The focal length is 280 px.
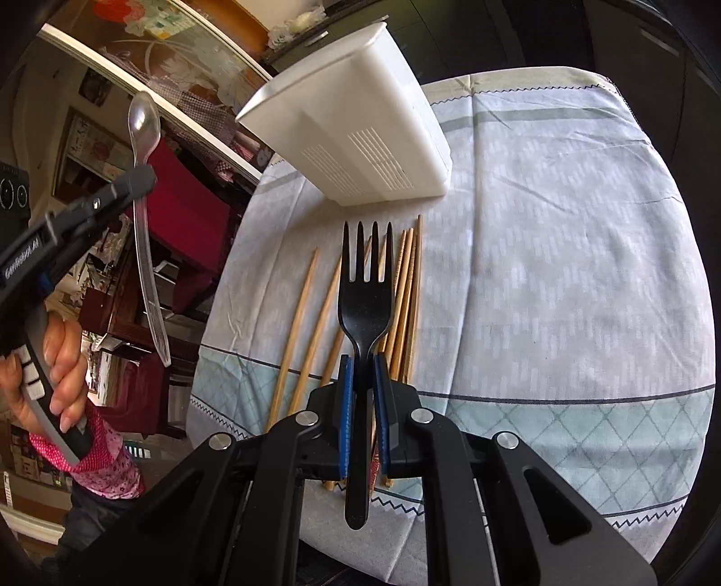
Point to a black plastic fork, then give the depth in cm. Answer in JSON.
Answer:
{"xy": [366, 289], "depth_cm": 12.5}

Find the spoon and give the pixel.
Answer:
(141, 217)

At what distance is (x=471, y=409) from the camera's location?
166mm

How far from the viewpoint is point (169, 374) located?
121.7cm

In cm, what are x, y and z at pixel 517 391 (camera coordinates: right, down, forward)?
(10.4, 6.2, 15.3)

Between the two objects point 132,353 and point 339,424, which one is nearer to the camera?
point 339,424

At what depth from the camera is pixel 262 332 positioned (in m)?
0.308

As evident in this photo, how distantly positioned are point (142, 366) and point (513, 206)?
191.7 centimetres

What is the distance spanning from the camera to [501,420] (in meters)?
0.152

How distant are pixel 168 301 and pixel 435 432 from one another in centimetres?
280.0

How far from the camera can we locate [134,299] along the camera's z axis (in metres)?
1.107

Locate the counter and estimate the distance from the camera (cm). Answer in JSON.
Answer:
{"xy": [563, 253], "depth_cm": 16.2}

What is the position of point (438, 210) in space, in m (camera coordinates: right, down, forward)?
(0.072, -0.078, 0.235)

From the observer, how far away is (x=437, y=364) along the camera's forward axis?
0.627 feet

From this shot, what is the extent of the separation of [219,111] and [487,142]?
1.121m

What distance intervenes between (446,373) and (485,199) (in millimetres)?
150

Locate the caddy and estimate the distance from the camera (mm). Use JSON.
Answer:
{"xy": [356, 117], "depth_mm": 168}

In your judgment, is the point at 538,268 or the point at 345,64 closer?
the point at 345,64

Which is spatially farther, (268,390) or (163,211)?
(163,211)

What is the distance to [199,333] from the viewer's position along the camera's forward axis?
70.89 inches

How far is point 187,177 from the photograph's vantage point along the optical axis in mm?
980
